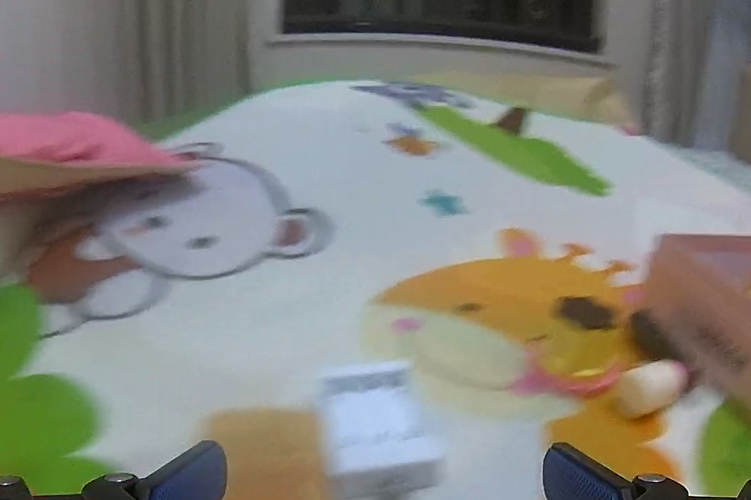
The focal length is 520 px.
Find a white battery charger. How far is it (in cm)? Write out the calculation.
Pixel: (376, 428)
Endpoints: (324, 448), (428, 432)
Size in pixels = √((428 − 324)² + (448 − 432)²) = 105 px
Real size ≈ 4.8 cm
Distance = focal length × real size ÷ size in pixels = 520 × 4.8 ÷ 105 = 23.8 cm
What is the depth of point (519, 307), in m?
0.370
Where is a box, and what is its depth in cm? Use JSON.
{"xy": [749, 349], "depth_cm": 25.6}
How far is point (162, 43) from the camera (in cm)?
161.2
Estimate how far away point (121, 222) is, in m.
0.374
